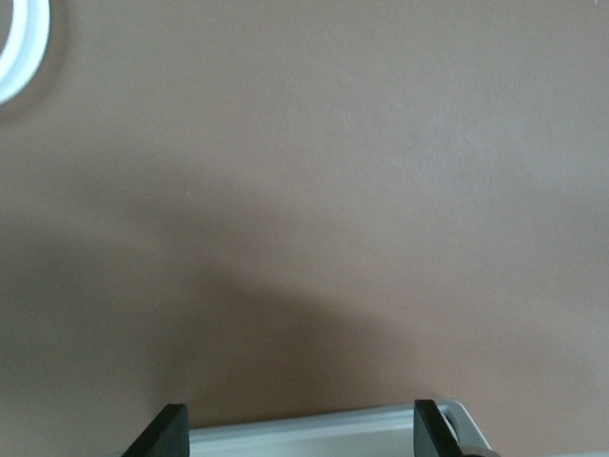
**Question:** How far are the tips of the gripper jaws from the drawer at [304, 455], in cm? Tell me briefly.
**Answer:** Looks like 21.1cm.

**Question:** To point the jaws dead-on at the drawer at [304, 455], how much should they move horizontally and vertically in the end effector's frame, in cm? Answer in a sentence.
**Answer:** It's 1.0cm to the left and 12.0cm down in the gripper's frame.

